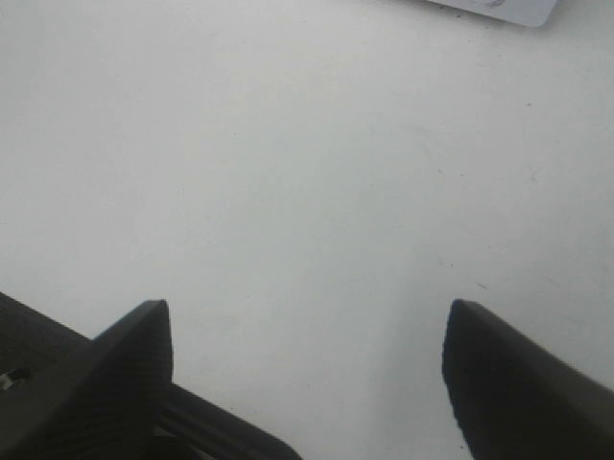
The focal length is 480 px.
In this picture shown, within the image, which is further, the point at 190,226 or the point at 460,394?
the point at 190,226

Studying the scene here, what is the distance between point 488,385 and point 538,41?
32.4 cm

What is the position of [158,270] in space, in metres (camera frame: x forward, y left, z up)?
(0.346, 0.107, -0.043)

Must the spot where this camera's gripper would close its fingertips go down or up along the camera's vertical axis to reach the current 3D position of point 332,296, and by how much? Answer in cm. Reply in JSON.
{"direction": "down", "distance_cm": 2.6}

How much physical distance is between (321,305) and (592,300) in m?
0.169

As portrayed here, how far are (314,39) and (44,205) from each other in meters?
0.245

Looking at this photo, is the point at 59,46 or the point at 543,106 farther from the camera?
the point at 59,46

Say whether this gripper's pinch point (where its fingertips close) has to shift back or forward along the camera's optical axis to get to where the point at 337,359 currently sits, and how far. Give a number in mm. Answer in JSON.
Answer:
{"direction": "forward", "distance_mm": 193}

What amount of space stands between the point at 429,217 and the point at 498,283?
61 mm

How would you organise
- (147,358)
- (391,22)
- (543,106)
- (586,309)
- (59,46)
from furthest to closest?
(59,46) → (391,22) → (543,106) → (586,309) → (147,358)

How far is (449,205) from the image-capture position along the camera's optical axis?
0.328 metres

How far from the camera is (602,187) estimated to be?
12.50 inches

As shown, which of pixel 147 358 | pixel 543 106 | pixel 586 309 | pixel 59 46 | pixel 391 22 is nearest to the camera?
pixel 147 358

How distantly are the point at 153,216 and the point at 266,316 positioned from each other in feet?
0.375

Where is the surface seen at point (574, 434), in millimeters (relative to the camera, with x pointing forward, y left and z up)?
(70, -39, -32)

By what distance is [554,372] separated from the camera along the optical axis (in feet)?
0.279

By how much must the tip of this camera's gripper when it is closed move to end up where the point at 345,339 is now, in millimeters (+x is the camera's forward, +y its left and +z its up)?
(195, -25, -53)

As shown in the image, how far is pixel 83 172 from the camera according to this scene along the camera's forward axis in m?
0.376

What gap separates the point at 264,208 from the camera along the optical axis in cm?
34.6

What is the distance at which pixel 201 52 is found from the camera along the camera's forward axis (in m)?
0.389

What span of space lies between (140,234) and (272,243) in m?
0.100

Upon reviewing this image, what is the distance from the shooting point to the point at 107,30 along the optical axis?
0.408 meters

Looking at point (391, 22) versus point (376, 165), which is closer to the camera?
point (376, 165)

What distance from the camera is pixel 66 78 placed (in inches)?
15.77

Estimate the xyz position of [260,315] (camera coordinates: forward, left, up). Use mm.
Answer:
(327, 32, -71)

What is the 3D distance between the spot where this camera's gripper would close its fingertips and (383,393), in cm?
20.8

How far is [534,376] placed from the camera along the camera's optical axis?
8.3 centimetres
